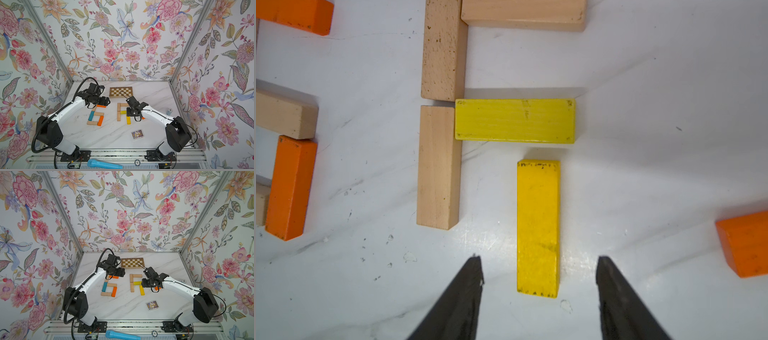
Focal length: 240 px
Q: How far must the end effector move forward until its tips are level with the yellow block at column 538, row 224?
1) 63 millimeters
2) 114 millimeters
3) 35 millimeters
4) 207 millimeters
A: 1
